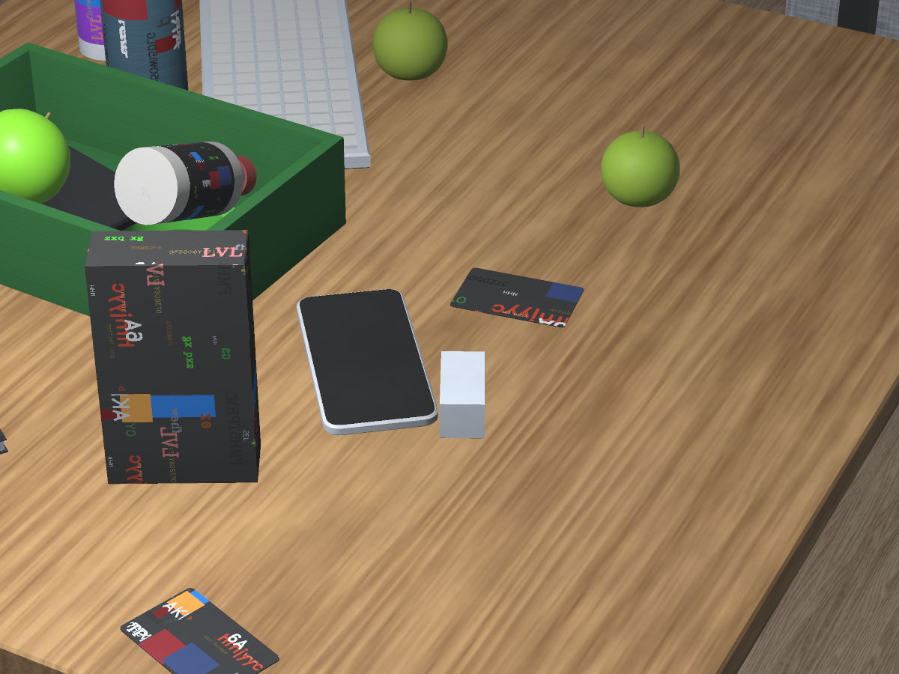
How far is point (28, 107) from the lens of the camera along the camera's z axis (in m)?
1.774

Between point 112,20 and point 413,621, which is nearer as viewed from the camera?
point 413,621

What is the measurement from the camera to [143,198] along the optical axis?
1.565 meters

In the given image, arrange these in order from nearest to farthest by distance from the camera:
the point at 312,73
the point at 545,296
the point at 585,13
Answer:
the point at 545,296 → the point at 312,73 → the point at 585,13

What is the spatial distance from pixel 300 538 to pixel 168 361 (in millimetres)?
137

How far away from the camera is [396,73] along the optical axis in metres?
1.851

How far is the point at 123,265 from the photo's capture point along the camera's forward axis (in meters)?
1.323

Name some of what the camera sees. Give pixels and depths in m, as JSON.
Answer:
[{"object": "bottle", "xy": [181, 182], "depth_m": 1.555}]

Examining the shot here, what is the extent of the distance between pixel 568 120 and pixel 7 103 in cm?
45.2

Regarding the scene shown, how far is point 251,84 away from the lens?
1830mm

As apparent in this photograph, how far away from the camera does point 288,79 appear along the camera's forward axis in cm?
183.7

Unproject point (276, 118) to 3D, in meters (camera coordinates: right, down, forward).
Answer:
(-0.130, -0.164, 1.662)

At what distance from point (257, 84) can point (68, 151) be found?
257 millimetres

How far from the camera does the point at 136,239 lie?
134.7cm

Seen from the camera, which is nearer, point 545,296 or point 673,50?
point 545,296

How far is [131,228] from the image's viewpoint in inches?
64.65

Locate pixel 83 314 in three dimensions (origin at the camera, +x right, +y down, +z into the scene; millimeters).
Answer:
(-261, -16, 1578)

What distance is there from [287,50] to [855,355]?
0.601 meters
